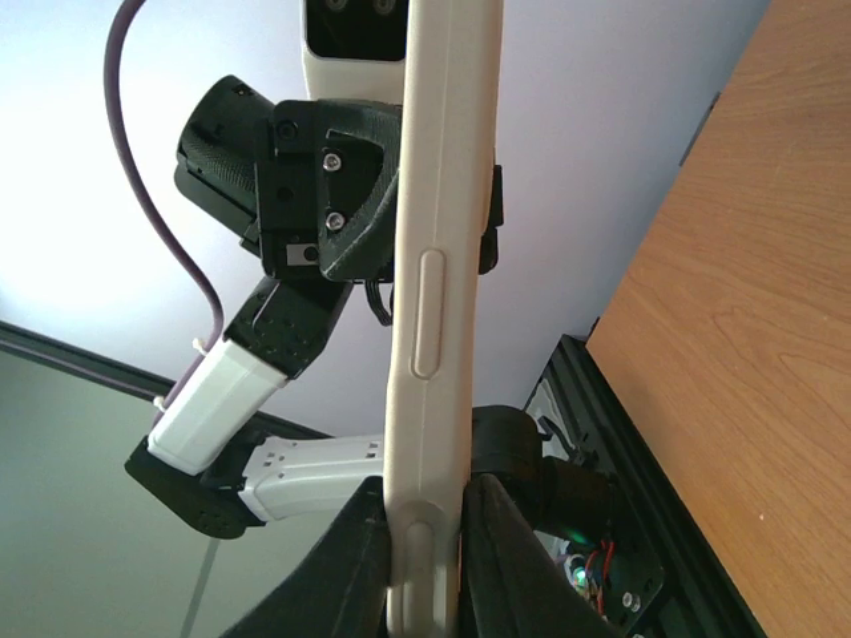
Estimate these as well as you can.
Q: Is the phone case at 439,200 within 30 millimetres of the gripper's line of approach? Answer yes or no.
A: no
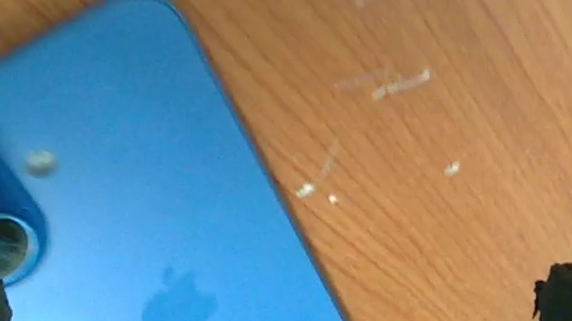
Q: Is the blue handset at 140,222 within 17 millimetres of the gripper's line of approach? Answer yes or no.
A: no
